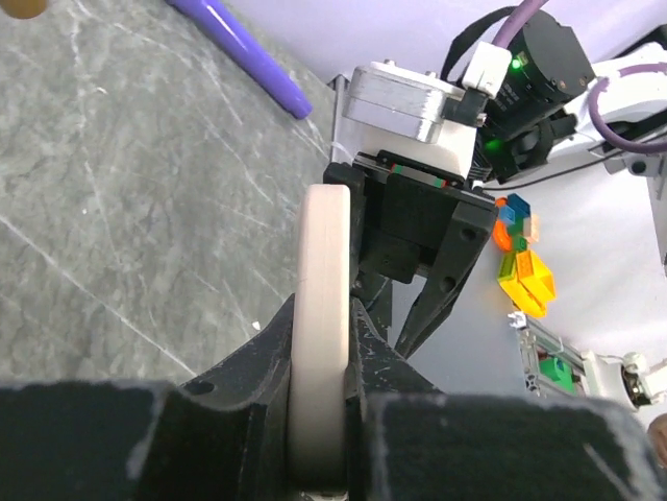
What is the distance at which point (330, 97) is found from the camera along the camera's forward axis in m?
0.704

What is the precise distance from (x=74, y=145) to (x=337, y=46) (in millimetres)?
446

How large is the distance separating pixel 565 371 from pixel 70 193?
0.977 m

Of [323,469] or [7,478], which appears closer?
[7,478]

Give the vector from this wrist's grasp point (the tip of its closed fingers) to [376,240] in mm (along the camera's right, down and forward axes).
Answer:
(29, -25, 135)

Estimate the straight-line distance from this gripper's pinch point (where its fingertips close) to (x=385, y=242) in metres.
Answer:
0.139

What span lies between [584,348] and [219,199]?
2257 millimetres

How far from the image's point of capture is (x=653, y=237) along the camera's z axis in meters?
1.393

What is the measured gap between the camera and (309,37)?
686mm

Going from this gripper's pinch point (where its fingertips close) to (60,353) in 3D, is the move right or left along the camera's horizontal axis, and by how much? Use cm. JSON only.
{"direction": "left", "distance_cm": 19.1}

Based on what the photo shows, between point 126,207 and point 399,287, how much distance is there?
0.374 metres

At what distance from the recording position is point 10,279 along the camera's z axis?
317 millimetres

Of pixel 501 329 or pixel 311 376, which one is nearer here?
pixel 311 376

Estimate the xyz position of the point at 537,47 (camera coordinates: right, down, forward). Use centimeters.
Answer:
(11.0, -11.0, 23.9)

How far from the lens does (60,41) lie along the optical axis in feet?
1.358

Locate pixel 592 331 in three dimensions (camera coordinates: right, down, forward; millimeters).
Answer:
(1227, 382, 2074)

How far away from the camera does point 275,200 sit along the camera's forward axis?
0.530 m

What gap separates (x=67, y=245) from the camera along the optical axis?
351 mm

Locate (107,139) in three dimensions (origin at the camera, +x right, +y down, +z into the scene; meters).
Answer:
(-0.202, -0.100, 0.409)

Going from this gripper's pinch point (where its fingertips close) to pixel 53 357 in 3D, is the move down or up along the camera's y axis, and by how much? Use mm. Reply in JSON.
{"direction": "down", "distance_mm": 56}

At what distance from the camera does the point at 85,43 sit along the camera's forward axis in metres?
0.431

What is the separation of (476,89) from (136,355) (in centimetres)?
31.2

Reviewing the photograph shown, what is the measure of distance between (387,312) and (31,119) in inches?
16.93

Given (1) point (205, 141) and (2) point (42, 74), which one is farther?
(1) point (205, 141)

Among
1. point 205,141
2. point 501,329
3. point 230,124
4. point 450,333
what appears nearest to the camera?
point 205,141

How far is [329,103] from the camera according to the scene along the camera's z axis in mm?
694

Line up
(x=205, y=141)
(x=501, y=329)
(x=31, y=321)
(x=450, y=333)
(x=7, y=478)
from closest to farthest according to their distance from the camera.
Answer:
(x=7, y=478)
(x=31, y=321)
(x=205, y=141)
(x=450, y=333)
(x=501, y=329)
